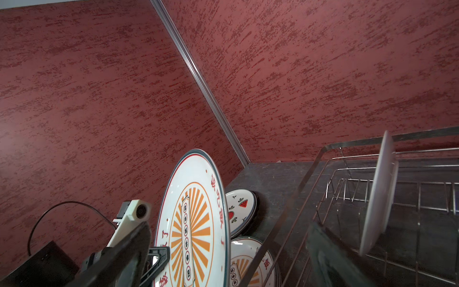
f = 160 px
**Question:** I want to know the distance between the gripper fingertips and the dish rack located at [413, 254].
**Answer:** 33.7 cm

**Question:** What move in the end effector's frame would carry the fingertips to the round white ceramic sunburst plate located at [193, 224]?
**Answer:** 3.5 cm to the left / 7.2 cm down / 5.9 cm forward

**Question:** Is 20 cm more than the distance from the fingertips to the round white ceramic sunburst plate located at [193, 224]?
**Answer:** Yep

